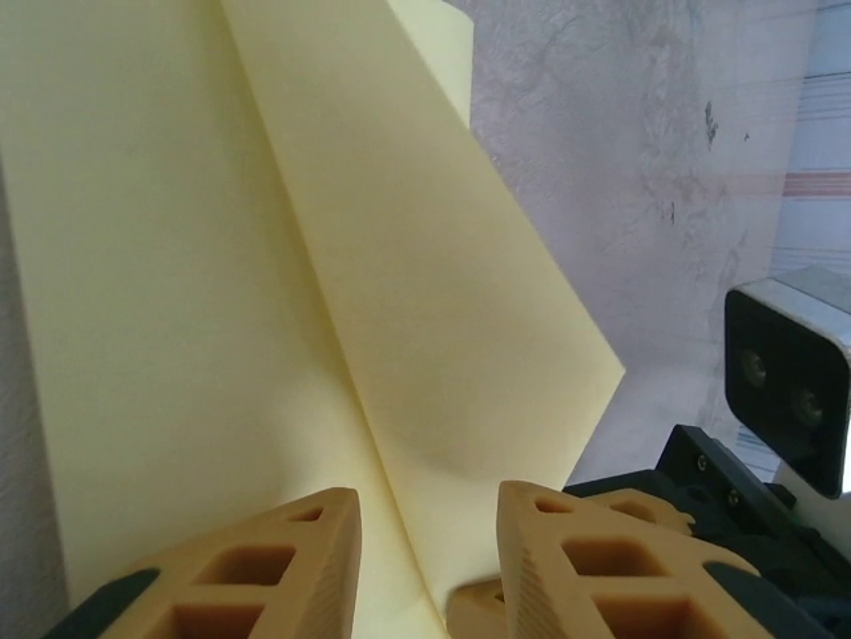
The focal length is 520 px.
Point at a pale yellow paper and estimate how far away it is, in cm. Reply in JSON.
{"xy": [486, 373], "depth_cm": 11.4}
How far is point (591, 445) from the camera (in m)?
0.23
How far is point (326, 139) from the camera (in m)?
0.09
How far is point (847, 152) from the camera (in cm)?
53.4
